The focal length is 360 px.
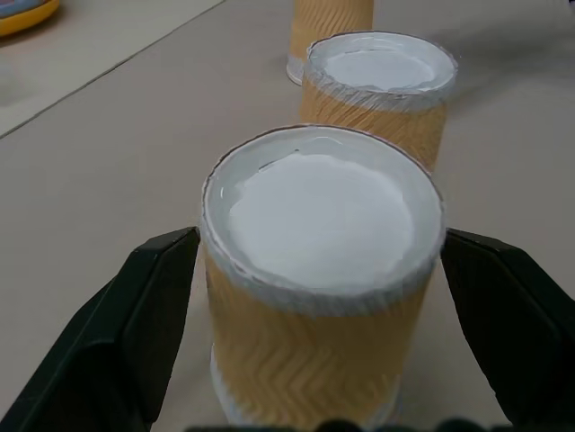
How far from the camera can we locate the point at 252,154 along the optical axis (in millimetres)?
84

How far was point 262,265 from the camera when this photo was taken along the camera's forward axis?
63 mm

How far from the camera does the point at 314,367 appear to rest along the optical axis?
2.65 inches

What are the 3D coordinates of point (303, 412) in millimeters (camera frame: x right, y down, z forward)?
(4, 43, 77)

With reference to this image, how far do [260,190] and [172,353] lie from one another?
0.135 feet

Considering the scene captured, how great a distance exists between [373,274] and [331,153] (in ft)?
0.121

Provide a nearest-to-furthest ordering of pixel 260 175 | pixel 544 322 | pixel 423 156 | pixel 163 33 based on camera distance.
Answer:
pixel 544 322 → pixel 260 175 → pixel 423 156 → pixel 163 33

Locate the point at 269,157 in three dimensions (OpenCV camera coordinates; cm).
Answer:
(-0.4, -1.5, 8.6)

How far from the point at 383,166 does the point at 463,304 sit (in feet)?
0.126

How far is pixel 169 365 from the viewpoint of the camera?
0.252 feet

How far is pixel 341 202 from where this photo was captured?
0.076 metres

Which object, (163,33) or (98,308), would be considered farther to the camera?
(163,33)

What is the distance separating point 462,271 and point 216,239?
0.059m

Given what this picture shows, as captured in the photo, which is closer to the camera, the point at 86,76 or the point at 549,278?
the point at 549,278

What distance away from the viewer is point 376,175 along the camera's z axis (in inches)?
3.23

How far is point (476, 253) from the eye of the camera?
3.11 inches

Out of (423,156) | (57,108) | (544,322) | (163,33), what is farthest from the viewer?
(163,33)

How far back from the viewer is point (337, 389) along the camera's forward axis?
7.2 cm

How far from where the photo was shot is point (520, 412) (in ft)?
0.217

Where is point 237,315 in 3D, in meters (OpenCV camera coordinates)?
(-0.009, 0.018, 0.065)

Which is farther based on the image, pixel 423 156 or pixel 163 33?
pixel 163 33

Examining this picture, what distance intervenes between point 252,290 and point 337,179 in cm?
3.5
